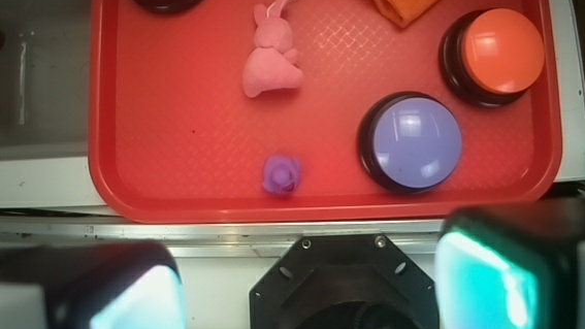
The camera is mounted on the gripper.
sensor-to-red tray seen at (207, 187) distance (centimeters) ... 28.3
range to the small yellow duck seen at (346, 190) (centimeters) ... Not in view
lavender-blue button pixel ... (413, 141)
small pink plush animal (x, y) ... (273, 53)
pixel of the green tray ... Not visible
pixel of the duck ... Not visible
